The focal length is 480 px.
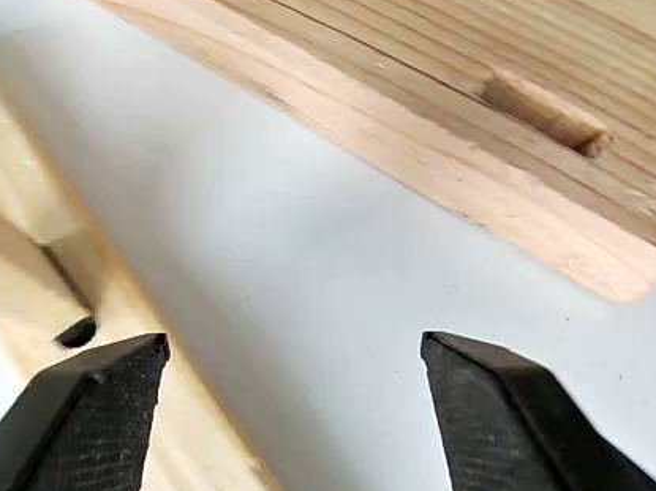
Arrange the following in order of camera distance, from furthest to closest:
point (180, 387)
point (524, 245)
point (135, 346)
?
point (524, 245)
point (180, 387)
point (135, 346)

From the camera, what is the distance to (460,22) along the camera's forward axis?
0.177 meters

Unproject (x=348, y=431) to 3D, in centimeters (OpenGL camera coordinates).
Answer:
(0.6, -5.0, -12.4)

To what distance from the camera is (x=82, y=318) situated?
0.393 feet

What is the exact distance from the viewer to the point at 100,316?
0.122 m

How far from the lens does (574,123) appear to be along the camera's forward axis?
6.48 inches

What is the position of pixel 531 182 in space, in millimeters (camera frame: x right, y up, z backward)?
(57, 17, -147)

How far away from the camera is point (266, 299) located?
142mm

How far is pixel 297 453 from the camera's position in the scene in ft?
0.391

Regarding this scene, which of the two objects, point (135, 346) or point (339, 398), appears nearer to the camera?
point (135, 346)

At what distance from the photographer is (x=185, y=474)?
0.106m

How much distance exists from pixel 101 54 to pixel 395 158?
11.6cm

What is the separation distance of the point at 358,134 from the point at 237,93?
1.91 inches

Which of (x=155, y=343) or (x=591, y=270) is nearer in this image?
(x=155, y=343)

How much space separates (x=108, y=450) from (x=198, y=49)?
0.155m

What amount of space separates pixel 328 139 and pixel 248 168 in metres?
0.031

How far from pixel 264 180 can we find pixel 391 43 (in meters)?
0.059

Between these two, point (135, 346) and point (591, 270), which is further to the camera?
point (591, 270)

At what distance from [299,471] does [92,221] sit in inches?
3.57

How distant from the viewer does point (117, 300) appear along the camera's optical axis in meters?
0.124

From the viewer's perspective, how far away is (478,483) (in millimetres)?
73

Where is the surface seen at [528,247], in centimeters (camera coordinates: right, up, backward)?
(6.3, -0.1, -16.1)

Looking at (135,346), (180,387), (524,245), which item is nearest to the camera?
(135,346)
